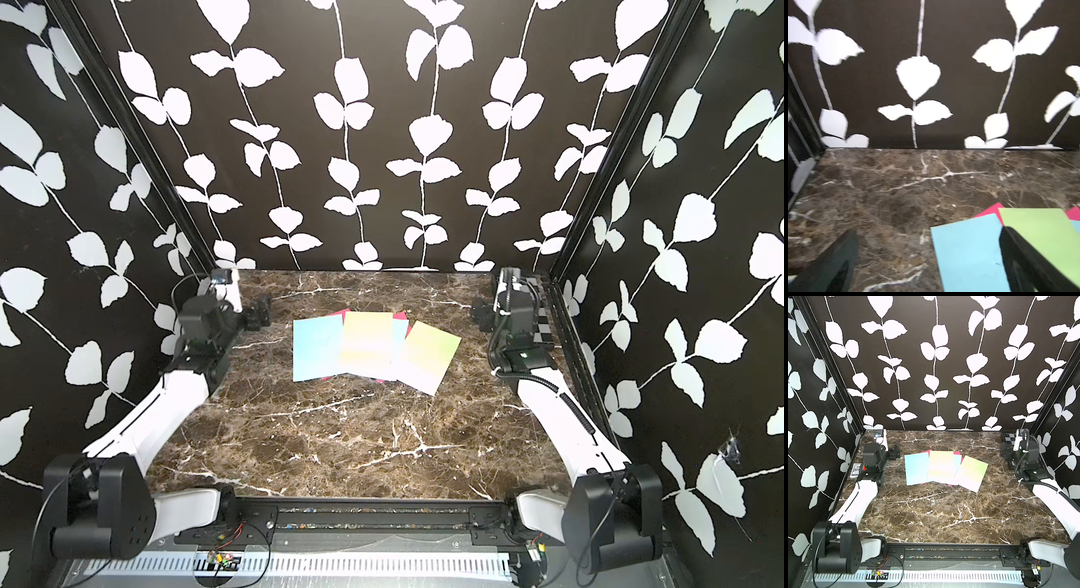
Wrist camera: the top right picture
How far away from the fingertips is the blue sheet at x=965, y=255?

Looks like 0.264 m.

